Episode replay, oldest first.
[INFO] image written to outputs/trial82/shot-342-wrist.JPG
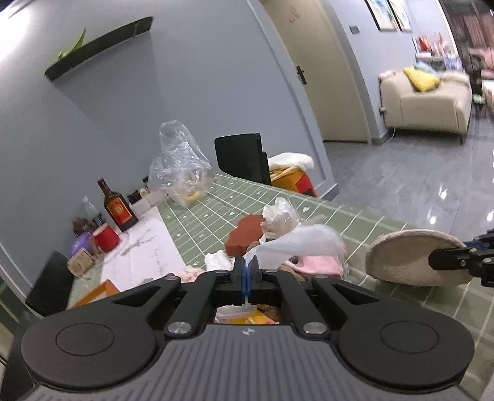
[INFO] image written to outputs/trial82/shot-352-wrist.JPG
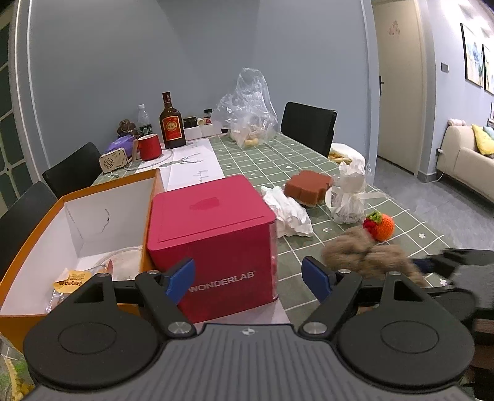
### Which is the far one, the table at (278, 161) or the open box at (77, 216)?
table

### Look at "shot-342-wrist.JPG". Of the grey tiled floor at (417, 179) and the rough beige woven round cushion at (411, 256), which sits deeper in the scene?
grey tiled floor

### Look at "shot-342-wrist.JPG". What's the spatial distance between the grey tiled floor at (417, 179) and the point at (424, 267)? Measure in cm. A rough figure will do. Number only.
174

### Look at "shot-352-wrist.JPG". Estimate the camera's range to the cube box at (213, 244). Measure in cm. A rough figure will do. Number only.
19

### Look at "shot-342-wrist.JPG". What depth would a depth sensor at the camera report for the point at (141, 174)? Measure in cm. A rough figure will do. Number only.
107

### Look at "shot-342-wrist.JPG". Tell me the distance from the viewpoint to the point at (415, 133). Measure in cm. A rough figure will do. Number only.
202

